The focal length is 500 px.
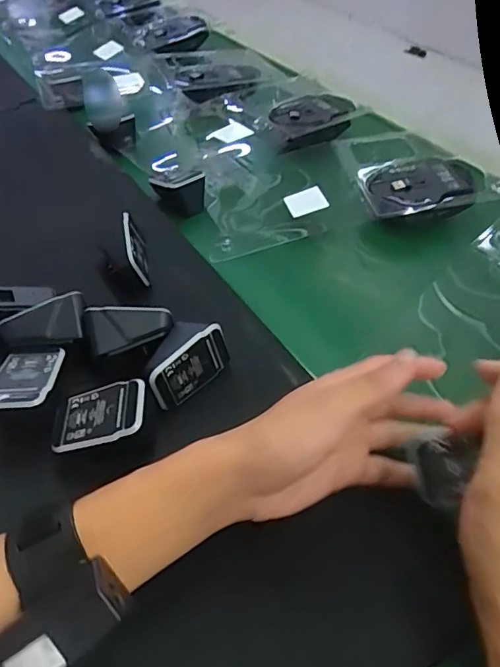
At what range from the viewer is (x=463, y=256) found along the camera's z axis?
1.565ft

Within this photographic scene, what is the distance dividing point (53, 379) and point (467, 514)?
0.281m

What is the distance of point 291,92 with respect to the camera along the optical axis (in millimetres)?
686

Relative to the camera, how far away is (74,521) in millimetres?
268

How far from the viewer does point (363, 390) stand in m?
0.285

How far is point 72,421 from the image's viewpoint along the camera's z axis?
35.1 cm

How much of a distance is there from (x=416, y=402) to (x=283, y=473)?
128 millimetres

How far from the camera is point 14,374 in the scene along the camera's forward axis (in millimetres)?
368

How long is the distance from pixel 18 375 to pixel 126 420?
3.92 inches

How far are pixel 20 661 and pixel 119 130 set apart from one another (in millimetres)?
592

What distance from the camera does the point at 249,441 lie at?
0.908ft

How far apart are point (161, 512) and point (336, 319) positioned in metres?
0.314

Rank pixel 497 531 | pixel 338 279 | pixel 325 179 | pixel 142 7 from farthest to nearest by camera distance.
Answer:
pixel 142 7 → pixel 325 179 → pixel 338 279 → pixel 497 531

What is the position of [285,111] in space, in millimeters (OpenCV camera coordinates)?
(45, -280, 636)

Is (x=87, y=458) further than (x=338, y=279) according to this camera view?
No

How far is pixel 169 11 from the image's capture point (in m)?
0.860

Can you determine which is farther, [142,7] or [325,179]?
[142,7]

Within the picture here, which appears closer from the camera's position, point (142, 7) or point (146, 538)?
point (146, 538)

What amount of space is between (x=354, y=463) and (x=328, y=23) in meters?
1.075

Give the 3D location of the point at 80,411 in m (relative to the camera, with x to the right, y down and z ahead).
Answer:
(-0.118, 0.054, 0.352)

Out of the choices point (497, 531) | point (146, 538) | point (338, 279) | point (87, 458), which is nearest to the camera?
point (497, 531)

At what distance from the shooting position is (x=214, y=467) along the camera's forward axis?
274mm

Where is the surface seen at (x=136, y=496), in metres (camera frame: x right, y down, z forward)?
(-0.062, 0.089, 0.276)
